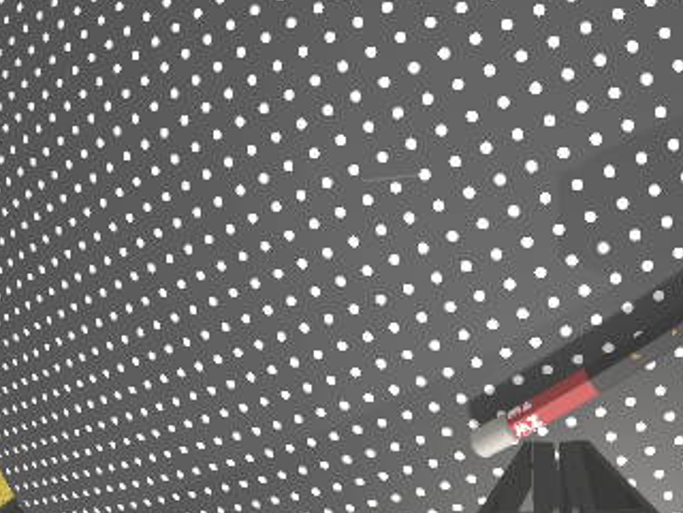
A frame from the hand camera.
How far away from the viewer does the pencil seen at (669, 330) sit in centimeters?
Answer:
17.0 centimeters
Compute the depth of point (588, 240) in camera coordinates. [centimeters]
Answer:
18.1 centimeters
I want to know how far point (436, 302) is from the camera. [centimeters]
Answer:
20.4 centimeters
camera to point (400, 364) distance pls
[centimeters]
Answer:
21.4 centimeters
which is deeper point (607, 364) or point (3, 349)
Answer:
Point (3, 349)
